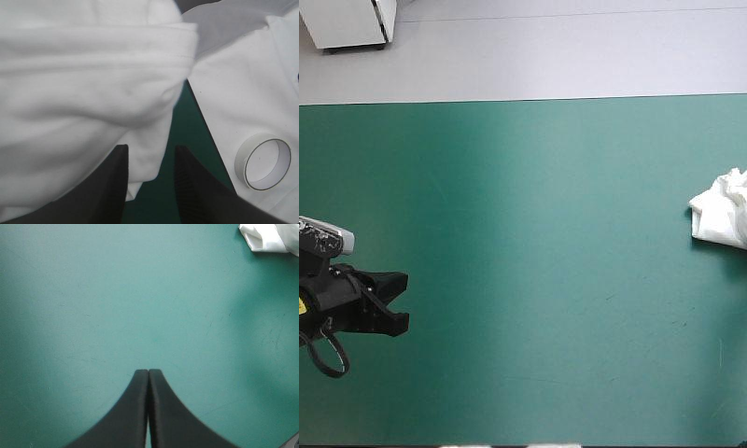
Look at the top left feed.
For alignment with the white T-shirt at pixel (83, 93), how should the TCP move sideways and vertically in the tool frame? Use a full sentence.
The end effector points straight at the white T-shirt at pixel (83, 93) after shifting 5.0 cm left and 1.8 cm up.

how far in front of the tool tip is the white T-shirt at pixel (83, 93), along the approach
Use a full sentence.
In the pointing direction, the distance still to close between the jaws and the white T-shirt at pixel (83, 93) is 5.8 cm.

